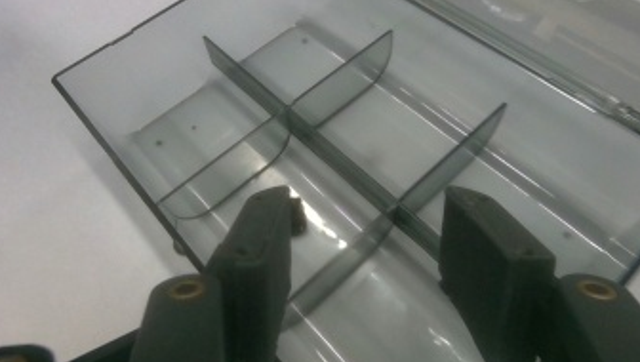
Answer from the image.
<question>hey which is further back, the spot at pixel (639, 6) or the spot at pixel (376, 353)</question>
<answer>The spot at pixel (639, 6) is further.</answer>
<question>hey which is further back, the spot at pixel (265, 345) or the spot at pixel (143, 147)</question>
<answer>The spot at pixel (143, 147) is further.</answer>
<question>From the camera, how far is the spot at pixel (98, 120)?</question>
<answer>The depth is 17.9 cm.</answer>
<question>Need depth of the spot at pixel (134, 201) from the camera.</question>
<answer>Somewhere near 18.2 cm.</answer>
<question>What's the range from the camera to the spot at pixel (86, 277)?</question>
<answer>It's about 16.7 cm away.</answer>
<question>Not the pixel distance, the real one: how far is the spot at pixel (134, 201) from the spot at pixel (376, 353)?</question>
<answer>Looks like 12.0 cm.</answer>
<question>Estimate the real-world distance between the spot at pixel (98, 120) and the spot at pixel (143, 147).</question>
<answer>~2.3 cm</answer>
